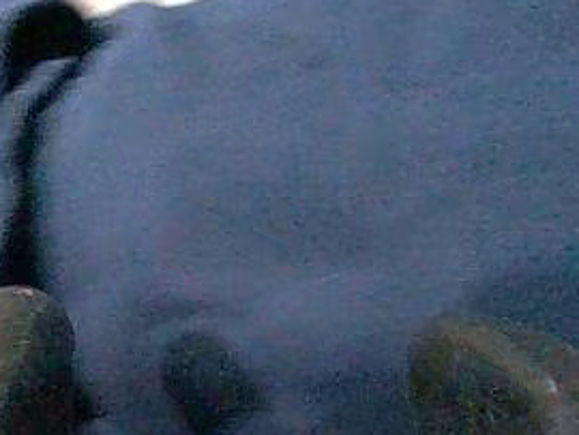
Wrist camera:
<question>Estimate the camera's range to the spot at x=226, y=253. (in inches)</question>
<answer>5.6 inches</answer>
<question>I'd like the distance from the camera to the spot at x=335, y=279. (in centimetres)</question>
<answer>13.4 centimetres</answer>
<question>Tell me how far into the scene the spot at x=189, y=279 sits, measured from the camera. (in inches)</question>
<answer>5.6 inches</answer>
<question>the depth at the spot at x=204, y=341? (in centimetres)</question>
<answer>13.7 centimetres</answer>
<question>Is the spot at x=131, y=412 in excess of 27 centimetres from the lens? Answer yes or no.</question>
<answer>no</answer>
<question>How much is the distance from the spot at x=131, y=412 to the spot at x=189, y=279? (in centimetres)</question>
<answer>2.4 centimetres</answer>
